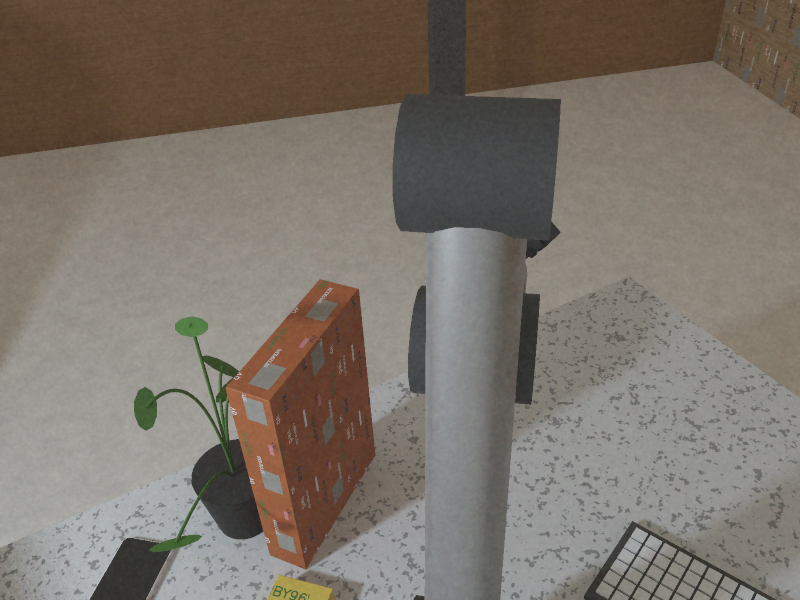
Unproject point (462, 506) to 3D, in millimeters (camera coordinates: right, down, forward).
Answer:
(50, 165, 606)

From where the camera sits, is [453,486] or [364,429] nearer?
[453,486]

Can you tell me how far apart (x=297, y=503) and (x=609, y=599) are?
15.31 inches

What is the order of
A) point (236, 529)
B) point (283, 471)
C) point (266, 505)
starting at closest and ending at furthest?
point (283, 471), point (266, 505), point (236, 529)

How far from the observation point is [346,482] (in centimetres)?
102.5

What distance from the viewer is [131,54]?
3.356m

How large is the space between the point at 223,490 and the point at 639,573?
1.717 feet

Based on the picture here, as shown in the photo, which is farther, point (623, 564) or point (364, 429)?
point (364, 429)

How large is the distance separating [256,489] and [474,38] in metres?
3.180

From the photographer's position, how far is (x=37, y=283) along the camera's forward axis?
2706 millimetres

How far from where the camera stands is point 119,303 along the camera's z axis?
2593 millimetres

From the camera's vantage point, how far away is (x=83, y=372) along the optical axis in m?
2.328

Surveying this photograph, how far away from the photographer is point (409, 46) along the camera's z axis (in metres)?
3.609

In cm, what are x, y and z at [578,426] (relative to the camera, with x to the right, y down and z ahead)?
(26.7, 19.0, 113.3)

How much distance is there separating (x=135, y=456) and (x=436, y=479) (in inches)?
65.13

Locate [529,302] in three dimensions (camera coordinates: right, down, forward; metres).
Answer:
(0.104, 0.002, 0.606)

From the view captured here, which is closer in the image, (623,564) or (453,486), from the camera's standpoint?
(453,486)

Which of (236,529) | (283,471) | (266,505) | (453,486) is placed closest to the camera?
(453,486)

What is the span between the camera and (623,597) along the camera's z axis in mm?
900

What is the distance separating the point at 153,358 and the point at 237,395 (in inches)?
66.35

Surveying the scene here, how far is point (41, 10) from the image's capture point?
10.403 feet

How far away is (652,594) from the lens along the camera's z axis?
90.4 centimetres

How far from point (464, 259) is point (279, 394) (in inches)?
14.05
